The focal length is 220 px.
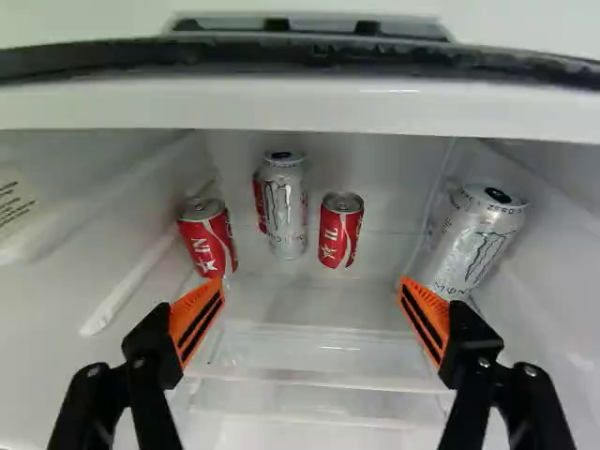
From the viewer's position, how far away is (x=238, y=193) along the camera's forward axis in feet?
1.302

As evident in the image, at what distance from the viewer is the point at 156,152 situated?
239 mm

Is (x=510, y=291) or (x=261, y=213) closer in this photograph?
(x=510, y=291)

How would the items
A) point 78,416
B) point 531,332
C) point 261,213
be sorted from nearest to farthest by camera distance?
point 78,416 < point 531,332 < point 261,213

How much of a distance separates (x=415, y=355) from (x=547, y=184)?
1.114 feet

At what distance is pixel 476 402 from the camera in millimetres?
87

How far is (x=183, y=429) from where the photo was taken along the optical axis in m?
0.325

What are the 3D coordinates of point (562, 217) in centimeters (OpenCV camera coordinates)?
(21.7, -1.5, 18.5)

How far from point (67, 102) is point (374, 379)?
0.943 ft

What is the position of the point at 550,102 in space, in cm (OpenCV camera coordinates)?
(8.1, -4.4, 7.2)

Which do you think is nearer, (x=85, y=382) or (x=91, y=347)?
(x=85, y=382)

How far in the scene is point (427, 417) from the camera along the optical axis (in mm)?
333

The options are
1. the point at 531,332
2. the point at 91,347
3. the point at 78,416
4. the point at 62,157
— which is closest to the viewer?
the point at 78,416

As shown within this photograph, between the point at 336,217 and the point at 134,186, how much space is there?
0.215 metres

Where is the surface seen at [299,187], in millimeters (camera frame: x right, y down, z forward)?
(-12, -58, 276)

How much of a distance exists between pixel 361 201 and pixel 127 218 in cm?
25.8

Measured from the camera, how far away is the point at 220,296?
0.576ft

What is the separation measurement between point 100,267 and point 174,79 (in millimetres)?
191

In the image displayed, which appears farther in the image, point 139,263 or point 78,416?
point 139,263

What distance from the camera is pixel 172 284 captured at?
0.284 m

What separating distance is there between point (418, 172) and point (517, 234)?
0.166 metres

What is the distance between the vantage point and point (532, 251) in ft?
0.702

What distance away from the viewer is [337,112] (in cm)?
7.9
